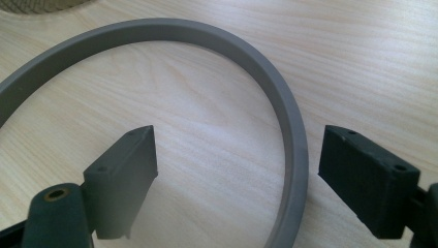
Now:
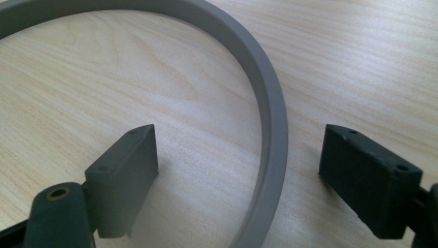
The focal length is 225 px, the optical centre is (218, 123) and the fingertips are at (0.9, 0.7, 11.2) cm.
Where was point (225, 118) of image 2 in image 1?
[252, 142]
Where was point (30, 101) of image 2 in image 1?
[87, 128]
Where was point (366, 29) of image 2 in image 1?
[382, 51]
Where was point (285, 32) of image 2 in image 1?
[304, 57]
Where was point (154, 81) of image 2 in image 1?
[188, 108]
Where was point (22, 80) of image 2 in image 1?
[79, 109]
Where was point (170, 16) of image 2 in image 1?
[199, 45]
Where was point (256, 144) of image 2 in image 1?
[280, 166]
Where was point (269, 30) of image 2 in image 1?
[288, 56]
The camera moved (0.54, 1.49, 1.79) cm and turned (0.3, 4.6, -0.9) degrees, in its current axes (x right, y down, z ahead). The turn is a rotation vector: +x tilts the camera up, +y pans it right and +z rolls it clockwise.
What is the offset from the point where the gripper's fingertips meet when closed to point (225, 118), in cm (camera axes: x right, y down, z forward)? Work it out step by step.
Match in image 1: (252, 142)
Lens distortion: small
Without the rotation = (252, 142) rotated by (-0.3, -4.6, 0.9) degrees = (233, 143)
Disparity in y = 143 - 118 = 25 px
Pixels from centre = 143 - 123 = 20 px
Depth = (focal length * move down - pixels from centre * move ahead) / disparity = (225 * 1.49 - 20 * 1.79) / 25 = (335.25 - 35.8) / 25 = 299.45 / 25 = 12.0 cm
Right of the camera = (x - centre x) * depth / focal length = (225 - 218) * 12.0 / 225 = 0.4 cm
Down from the camera = (y - centre y) * depth / focal length = (118 - 123) * 12.0 / 225 = -0.3 cm
Offset = (right, down, depth) - fingertips = (0.4, -0.3, 12.0) - (0.9, 0.7, 11.2) = (-0.5, -1.0, 0.8) cm
Would the fingertips close on that exact spot? maybe
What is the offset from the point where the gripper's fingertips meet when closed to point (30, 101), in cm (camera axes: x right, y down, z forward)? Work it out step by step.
Match in image 1: (87, 128)
Lens distortion: small
Without the rotation = (87, 128) rotated by (-0.3, -4.6, 0.9) degrees = (61, 127)
Disparity in x = 61 - 30 = 31 px
Pixels from centre = 61 - 218 = -157 px
Depth = (focal length * move right - pixels from centre * move ahead) / disparity = (225 * 0.54 - (-157) * 1.79) / 31 = (121.5 - (-281.03)) / 31 = 402.53 / 31 = 13.0 cm
Right of the camera = (x - centre x) * depth / focal length = (30 - 218) * 13.0 / 225 = -10.9 cm
Down from the camera = (y - centre y) * depth / focal length = (101 - 123) * 13.0 / 225 = -1.3 cm
Offset = (right, down, depth) - fingertips = (-10.9, -1.3, 13.0) - (0.9, 0.7, 11.2) = (-11.8, -2.0, 1.8) cm
Would the fingertips close on that exact spot? no
